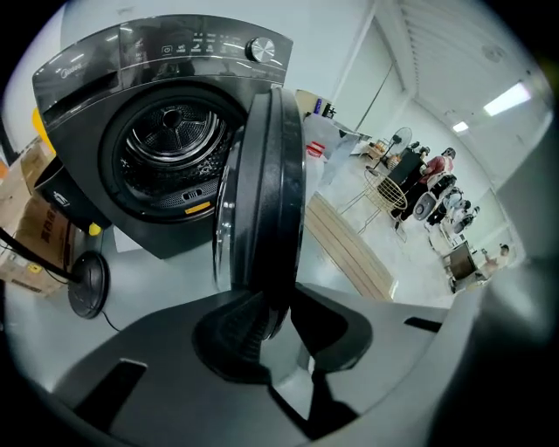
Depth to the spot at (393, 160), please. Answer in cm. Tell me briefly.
Maybe 334.6 centimeters.

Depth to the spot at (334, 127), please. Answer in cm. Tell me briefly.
Maybe 107.0 centimeters.

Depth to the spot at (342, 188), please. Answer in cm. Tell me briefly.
Maybe 195.9 centimeters.

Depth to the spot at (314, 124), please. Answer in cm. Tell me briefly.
Maybe 120.4 centimeters.

